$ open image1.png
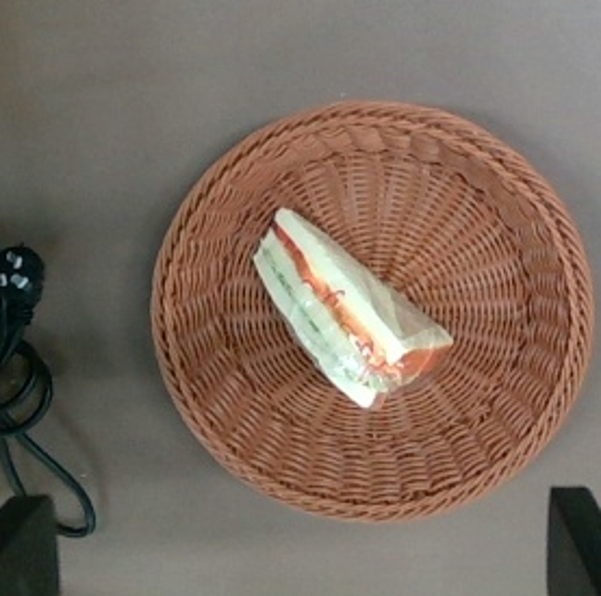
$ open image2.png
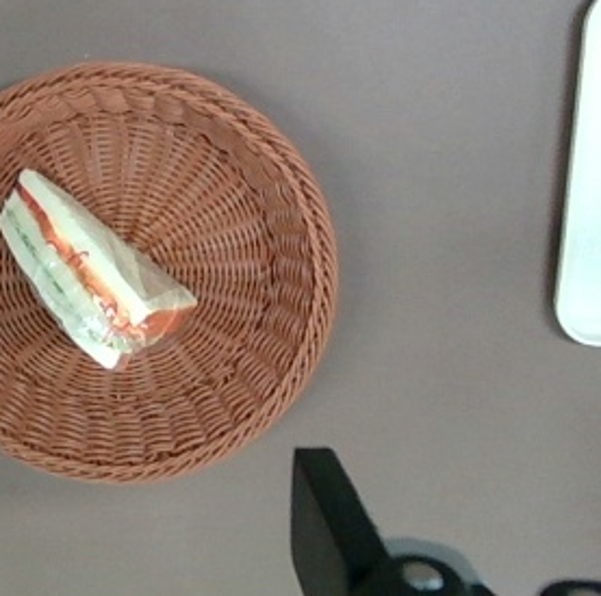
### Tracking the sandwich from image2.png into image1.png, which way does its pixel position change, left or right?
Right.

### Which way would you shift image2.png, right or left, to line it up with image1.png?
Right.

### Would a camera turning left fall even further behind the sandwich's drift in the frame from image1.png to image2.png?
No.

